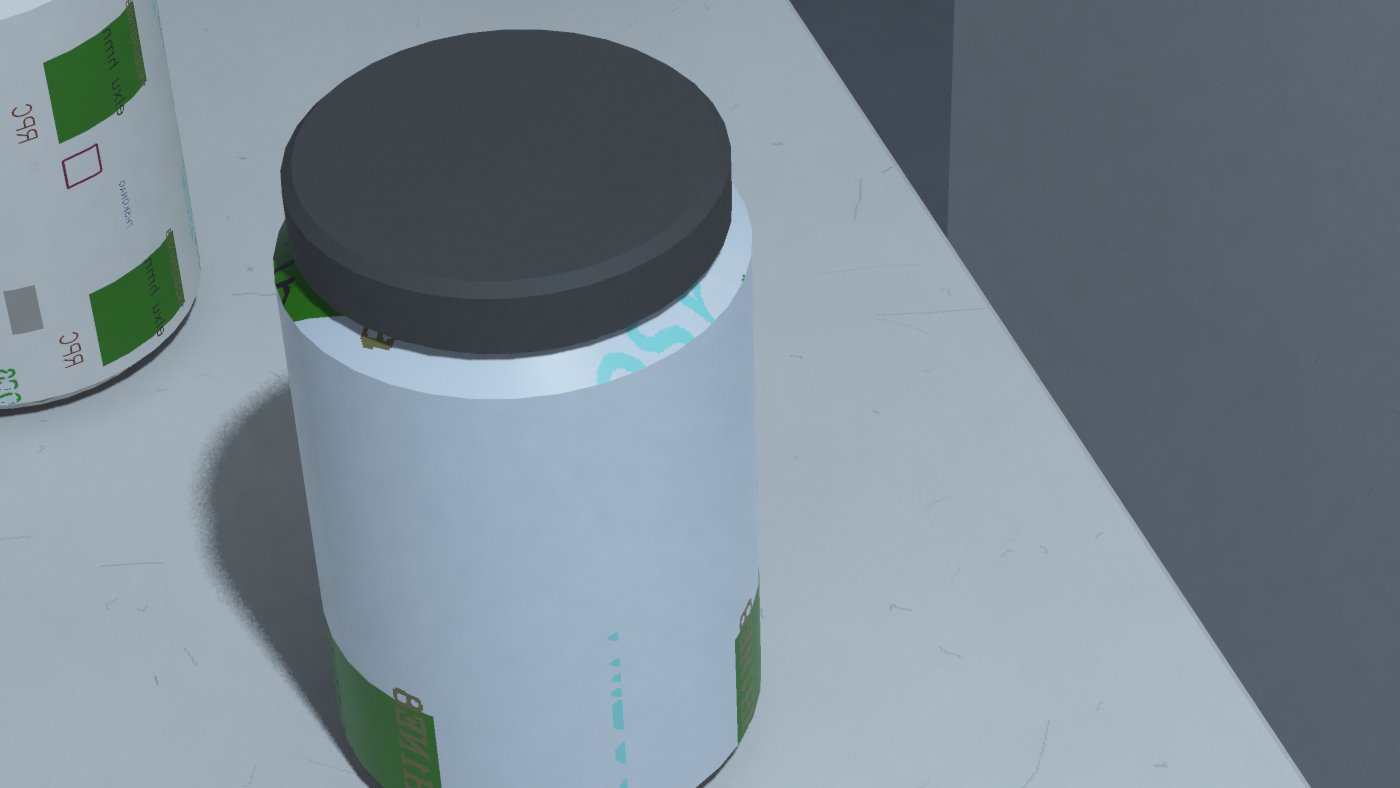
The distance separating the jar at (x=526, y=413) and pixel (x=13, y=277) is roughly 185 mm.
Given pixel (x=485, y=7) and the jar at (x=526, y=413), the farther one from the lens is pixel (x=485, y=7).
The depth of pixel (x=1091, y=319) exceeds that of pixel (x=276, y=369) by 571 mm.
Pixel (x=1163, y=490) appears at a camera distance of 1219 mm.
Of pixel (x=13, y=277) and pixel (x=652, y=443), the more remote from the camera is pixel (x=13, y=277).
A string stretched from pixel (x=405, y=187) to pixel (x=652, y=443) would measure 59 mm.
